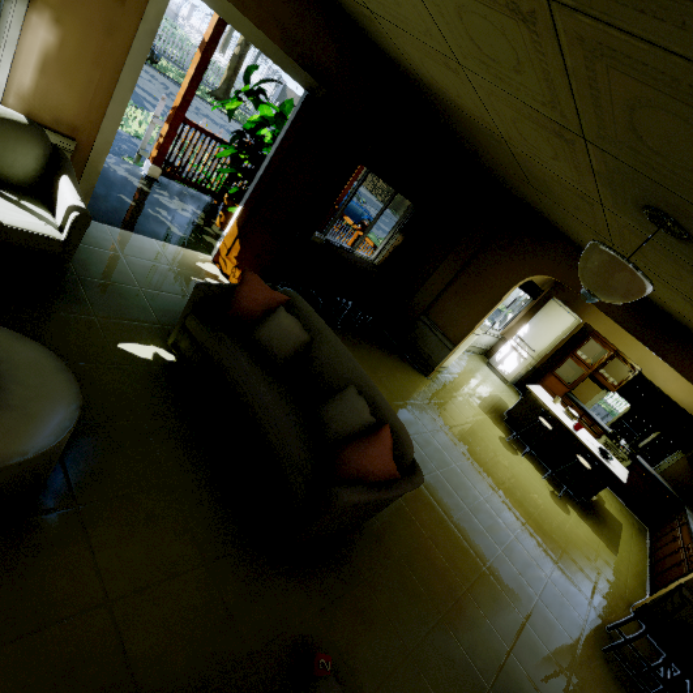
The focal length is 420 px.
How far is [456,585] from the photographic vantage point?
10.8 feet

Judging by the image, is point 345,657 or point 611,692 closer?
point 345,657

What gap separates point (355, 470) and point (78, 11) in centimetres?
365

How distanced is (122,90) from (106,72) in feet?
0.49

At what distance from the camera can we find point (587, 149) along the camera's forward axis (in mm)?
2392

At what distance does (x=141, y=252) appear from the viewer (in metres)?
4.28

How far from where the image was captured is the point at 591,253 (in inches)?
98.3

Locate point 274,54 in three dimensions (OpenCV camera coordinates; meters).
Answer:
(-0.64, -2.63, 3.96)

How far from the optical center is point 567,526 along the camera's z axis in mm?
5690

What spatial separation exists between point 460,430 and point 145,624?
4877 millimetres

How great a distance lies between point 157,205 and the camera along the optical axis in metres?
5.39

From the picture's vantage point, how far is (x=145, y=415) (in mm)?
2715

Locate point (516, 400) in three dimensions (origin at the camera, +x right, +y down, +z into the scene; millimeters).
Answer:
(3975, 1287, 9627)

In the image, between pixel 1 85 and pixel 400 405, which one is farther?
pixel 400 405

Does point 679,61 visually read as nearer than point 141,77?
Yes

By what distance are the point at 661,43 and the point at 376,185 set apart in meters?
39.1

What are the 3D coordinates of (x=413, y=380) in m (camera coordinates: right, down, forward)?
(1.02, 0.54, 6.32)

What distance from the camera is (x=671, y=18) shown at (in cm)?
115

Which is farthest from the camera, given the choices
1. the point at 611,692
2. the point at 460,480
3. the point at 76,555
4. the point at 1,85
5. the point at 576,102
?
the point at 460,480

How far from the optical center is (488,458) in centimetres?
581

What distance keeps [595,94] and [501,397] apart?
7.85m

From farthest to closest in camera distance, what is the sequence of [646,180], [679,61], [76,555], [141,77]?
[141,77]
[646,180]
[76,555]
[679,61]

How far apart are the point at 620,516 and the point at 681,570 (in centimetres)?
230
